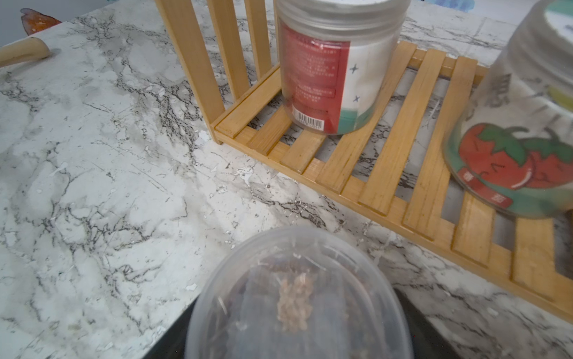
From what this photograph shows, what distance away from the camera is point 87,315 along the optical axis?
148 millimetres

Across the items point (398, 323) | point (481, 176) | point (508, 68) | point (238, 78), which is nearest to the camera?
point (398, 323)

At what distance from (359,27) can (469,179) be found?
0.378 ft

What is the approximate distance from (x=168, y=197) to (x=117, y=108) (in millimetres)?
130

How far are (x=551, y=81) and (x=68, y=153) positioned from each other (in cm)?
33.5

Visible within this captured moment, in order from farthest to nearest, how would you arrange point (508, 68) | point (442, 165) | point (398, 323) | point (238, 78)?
point (238, 78) → point (442, 165) → point (508, 68) → point (398, 323)

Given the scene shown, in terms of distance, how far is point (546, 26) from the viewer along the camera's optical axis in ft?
0.328

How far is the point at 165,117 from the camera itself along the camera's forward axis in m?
0.237

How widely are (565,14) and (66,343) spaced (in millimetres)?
305

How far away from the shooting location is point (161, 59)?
0.956 feet

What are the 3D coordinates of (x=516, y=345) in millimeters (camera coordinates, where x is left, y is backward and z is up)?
(-128, -129, -86)

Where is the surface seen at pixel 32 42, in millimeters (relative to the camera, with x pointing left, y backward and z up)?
(306, -287, 155)

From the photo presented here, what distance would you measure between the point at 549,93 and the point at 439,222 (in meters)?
0.080

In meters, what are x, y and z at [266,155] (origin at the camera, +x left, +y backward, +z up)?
(0.015, -0.181, 0.018)

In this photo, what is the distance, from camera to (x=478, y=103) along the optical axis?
0.450 feet

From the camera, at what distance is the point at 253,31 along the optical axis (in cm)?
19.6

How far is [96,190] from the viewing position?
0.194 meters

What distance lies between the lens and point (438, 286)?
0.479 feet

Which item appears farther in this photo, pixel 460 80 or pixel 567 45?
pixel 460 80

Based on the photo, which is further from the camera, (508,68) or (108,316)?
(108,316)

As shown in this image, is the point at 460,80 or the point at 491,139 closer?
the point at 491,139

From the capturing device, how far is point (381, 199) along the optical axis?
157mm

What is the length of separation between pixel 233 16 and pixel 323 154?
119 millimetres
